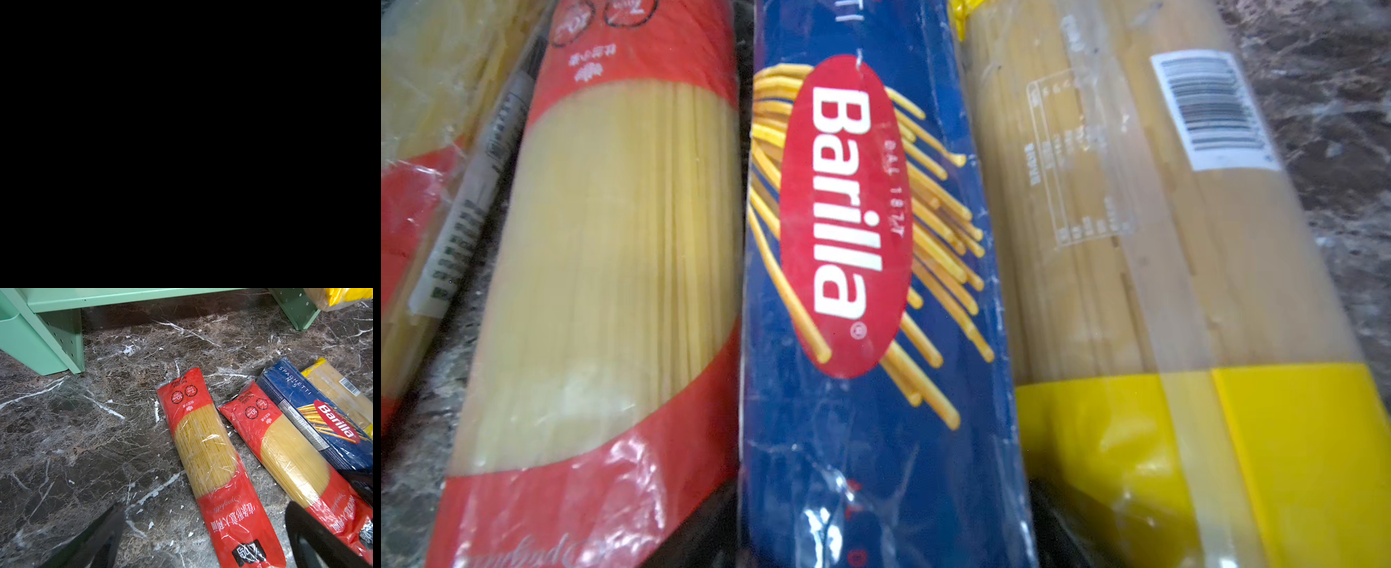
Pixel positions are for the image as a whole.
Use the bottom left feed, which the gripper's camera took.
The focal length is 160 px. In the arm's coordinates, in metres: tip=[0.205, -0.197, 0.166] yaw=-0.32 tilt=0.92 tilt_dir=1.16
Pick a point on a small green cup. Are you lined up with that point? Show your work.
Small green cup: pixel (12, 339)
Spot straight below the gripper: (189, 506)
Gap right in the picture ≈ -0.244 m
Gap up in the picture ≈ 0.189 m
Picture right, in the arm's axes = (cos(yaw), sin(yaw)) = (cos(-0.32), sin(-0.32)) = (0.949, -0.315)
Picture up, in the arm's axes = (-sin(yaw), cos(yaw)) = (0.315, 0.949)
Move = gap right × picture right + gap up × picture up = -0.244 × (0.949, -0.315) + 0.189 × (0.315, 0.949) = (-0.172, 0.256) m
New position = tip + move = (0.205, -0.197) + (-0.172, 0.256) = (0.033, 0.059) m
Length of the move = √((-0.172)² + 0.256²) = 0.308 m
Lined up (within 0.02 m)? 0.308 ≥ 0.02, so no
